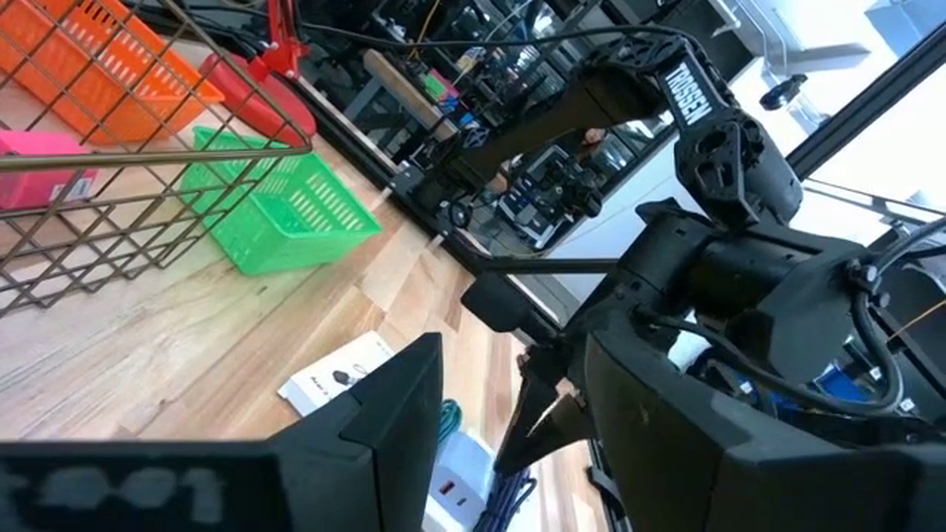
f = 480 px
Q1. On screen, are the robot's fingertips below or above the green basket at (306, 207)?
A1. Below.

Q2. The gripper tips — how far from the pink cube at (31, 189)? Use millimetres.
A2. ~291 mm.

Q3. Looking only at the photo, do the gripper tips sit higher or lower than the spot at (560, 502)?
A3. Higher.

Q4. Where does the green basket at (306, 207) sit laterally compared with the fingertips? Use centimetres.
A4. 18.3 cm to the left.

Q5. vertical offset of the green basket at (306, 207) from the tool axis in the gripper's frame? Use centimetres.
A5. 4.9 cm down.

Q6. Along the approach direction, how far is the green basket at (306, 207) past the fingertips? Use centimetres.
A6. ~37.7 cm.

